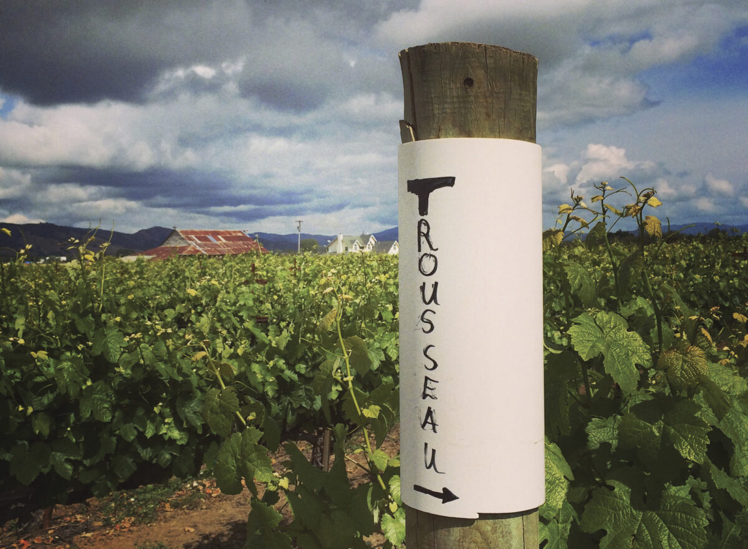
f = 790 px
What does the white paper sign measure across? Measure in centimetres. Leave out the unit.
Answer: 11.7
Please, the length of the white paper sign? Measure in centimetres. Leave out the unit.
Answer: 31.4
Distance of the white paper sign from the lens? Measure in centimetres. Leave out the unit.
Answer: 64.8
